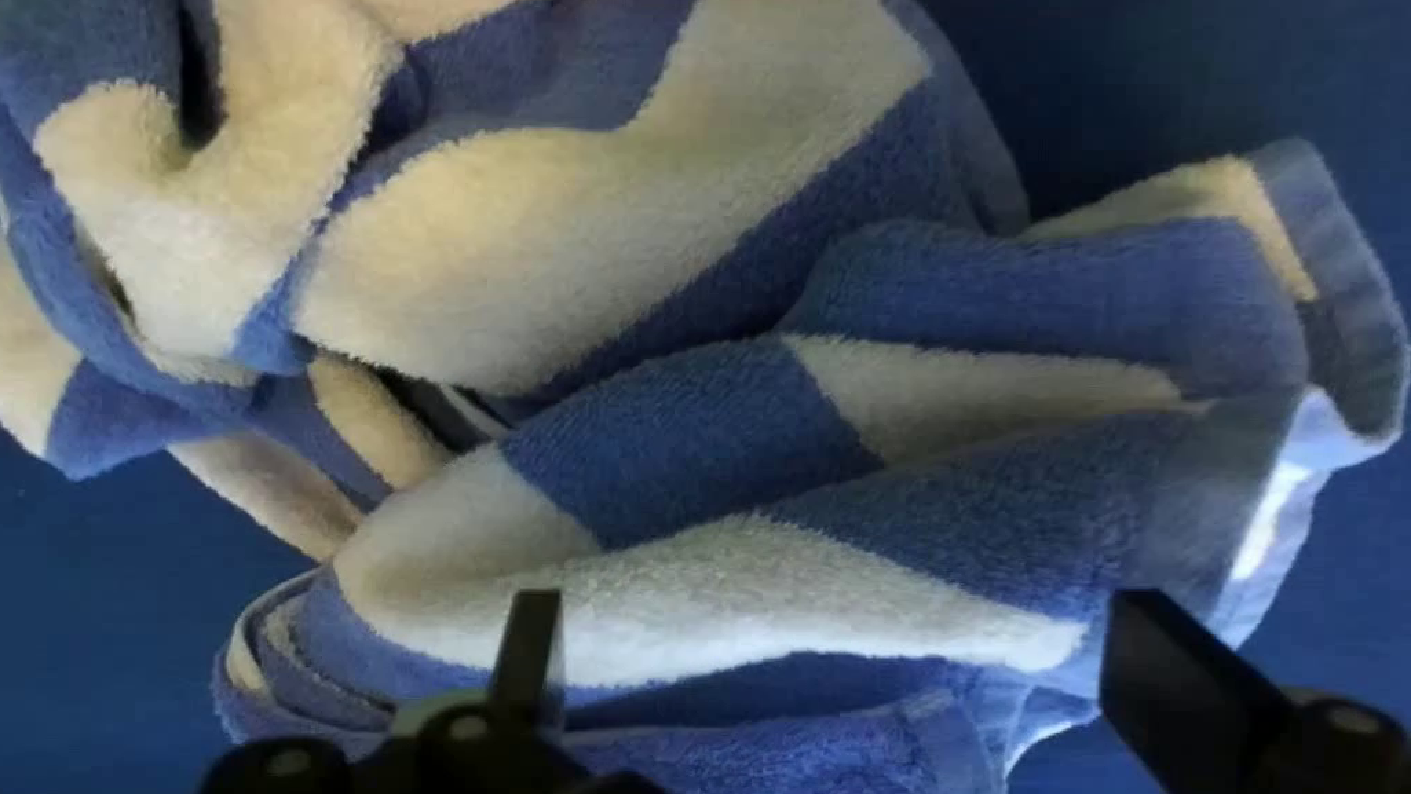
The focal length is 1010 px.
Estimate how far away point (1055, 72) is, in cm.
29.9
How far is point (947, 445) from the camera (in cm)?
24.1
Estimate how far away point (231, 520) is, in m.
0.458
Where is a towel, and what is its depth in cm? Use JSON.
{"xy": [565, 286], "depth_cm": 26.7}
